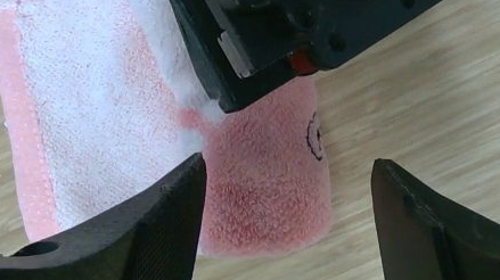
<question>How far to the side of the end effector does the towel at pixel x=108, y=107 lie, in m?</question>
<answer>Should be 0.081 metres left.</answer>
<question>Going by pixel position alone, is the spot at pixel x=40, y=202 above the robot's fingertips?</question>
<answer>No.</answer>
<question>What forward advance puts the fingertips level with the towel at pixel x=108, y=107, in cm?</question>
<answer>Something like 4.7 centimetres.</answer>
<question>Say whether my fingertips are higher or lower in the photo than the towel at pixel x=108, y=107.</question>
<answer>In the photo, the fingertips appear lower than the towel at pixel x=108, y=107.</answer>
